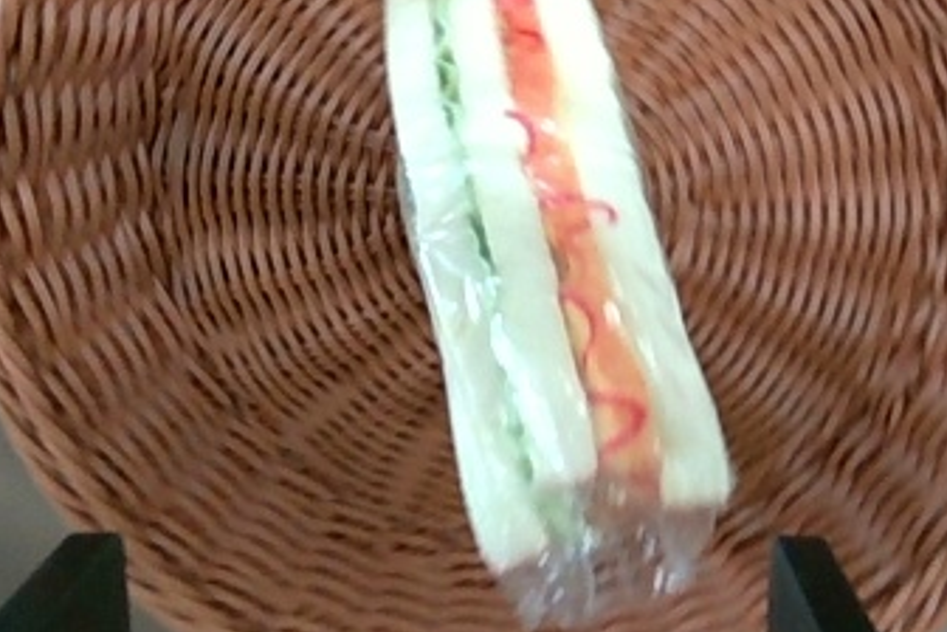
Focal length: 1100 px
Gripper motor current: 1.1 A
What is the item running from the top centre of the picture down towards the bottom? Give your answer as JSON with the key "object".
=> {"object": "sandwich"}
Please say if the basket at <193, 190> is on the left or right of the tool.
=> left
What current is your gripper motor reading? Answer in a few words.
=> 1.1 A
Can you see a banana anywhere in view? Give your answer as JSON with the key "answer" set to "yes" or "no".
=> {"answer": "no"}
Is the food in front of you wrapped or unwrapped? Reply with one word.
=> Wrapped
